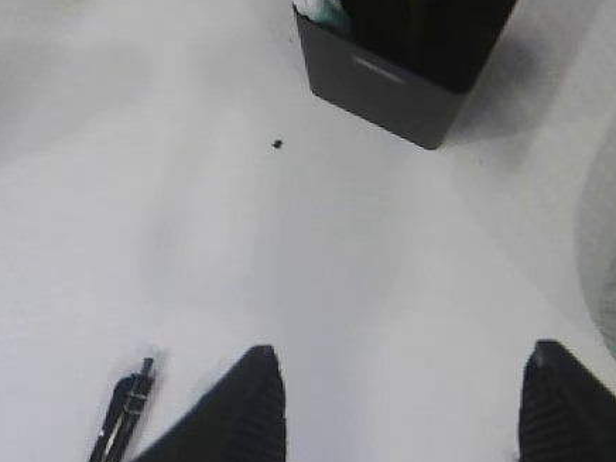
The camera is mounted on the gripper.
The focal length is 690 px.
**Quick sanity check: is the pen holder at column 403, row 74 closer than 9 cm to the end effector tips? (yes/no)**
No.

